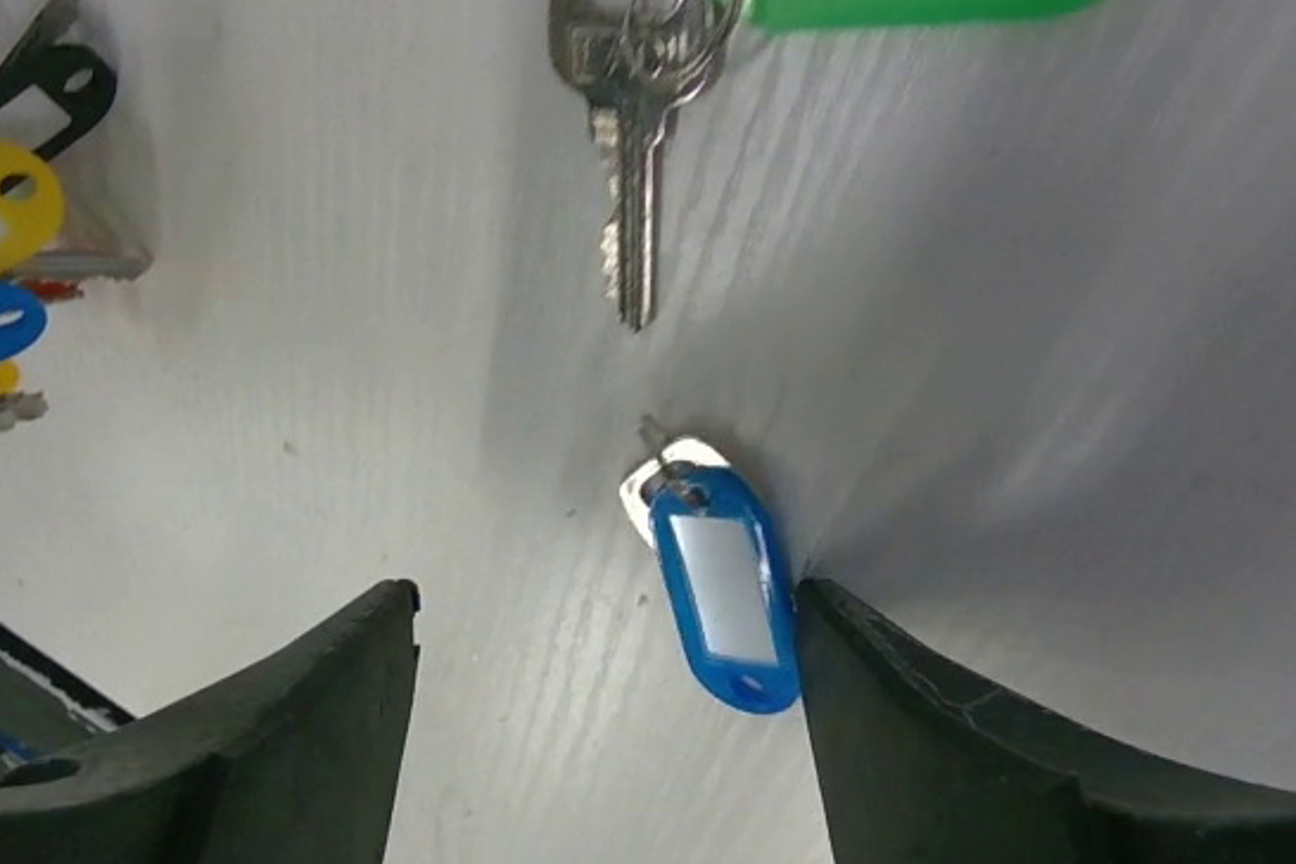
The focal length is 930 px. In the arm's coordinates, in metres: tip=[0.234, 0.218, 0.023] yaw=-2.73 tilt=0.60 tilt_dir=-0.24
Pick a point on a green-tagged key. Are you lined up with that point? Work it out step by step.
Green-tagged key: pixel (625, 134)
Where the gripper would land, going straight down: (648, 550)
Gap right in the image: about -0.004 m
Gap up in the image: about 0.068 m
Image right, in the arm's axes = (cos(yaw), sin(yaw)) = (cos(-2.73), sin(-2.73)) = (-0.916, -0.400)
Image up, in the arm's axes = (-sin(yaw), cos(yaw)) = (0.400, -0.916)
Move = gap right * image right + gap up * image up = -0.004 * (-0.916, -0.400) + 0.068 * (0.400, -0.916) = (0.031, -0.061) m
New position = tip + move = (0.234, 0.218) + (0.031, -0.061) = (0.265, 0.157) m
Length of the move = sqrt(0.031^2 + (-0.061)^2) = 0.068 m
Lined up (within 0.02 m)? 0.068 >= 0.02, so no
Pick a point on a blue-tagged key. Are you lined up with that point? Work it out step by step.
Blue-tagged key: pixel (720, 596)
Where the gripper would land, going straight down: (648, 550)
Gap right in the image: about 0.015 m
Gap up in the image: about -0.003 m
Image right, in the arm's axes = (cos(yaw), sin(yaw)) = (cos(-2.73), sin(-2.73)) = (-0.916, -0.400)
Image up, in the arm's axes = (-sin(yaw), cos(yaw)) = (0.400, -0.916)
Move = gap right * image right + gap up * image up = 0.015 * (-0.916, -0.400) + (-0.003) * (0.400, -0.916) = (-0.015, -0.003) m
New position = tip + move = (0.234, 0.218) + (-0.015, -0.003) = (0.219, 0.215) m
Length of the move = sqrt((-0.015)^2 + (-0.003)^2) = 0.015 m
Lined up (within 0.02 m)? 0.015 < 0.02, so yes
